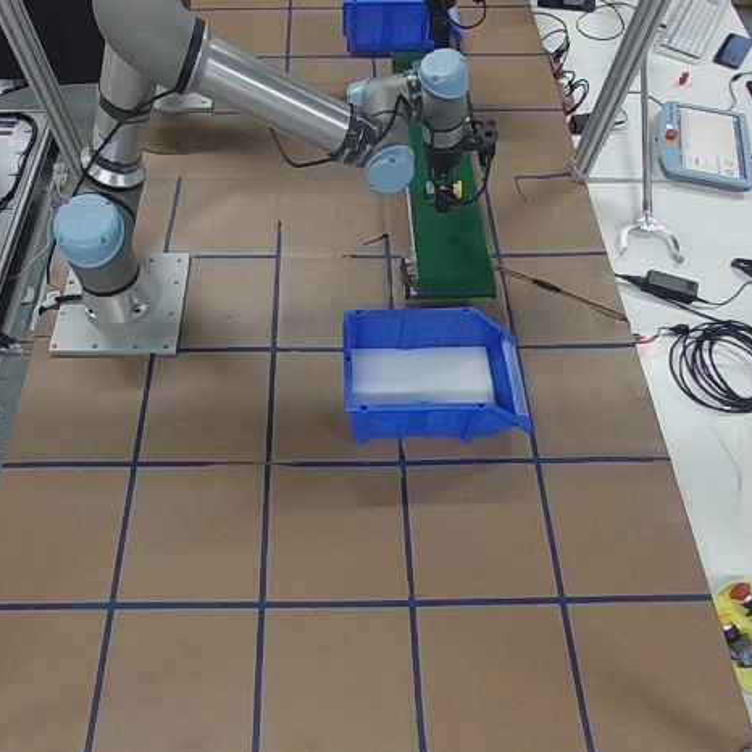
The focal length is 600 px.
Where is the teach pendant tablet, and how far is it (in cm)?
(697, 144), 152.7 cm
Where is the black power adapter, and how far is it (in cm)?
(660, 283), 132.9 cm
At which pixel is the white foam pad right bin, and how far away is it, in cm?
(391, 375), 111.6 cm
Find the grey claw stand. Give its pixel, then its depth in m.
(647, 223), 1.419 m
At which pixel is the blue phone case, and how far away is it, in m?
(735, 47), 1.855 m
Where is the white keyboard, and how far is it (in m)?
(688, 33), 1.770 m
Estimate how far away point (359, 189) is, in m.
1.40
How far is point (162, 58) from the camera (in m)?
0.75
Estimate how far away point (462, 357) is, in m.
1.13
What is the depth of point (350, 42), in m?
1.66
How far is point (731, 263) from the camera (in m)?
1.37
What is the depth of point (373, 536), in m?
1.00
